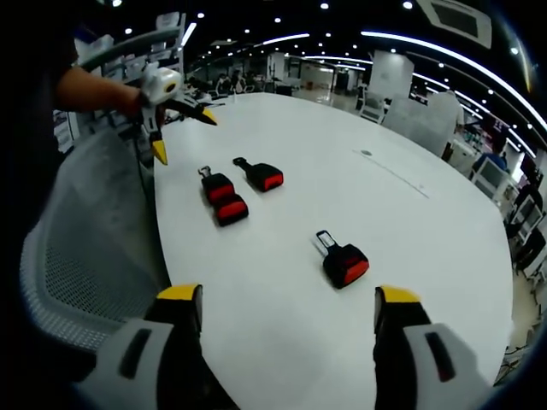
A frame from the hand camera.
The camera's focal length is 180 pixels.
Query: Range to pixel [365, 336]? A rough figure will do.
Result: approximately 0.16 meters
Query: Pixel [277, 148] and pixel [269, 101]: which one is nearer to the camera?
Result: pixel [277, 148]
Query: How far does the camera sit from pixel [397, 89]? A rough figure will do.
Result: approximately 3.45 meters
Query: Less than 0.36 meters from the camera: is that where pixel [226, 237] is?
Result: yes
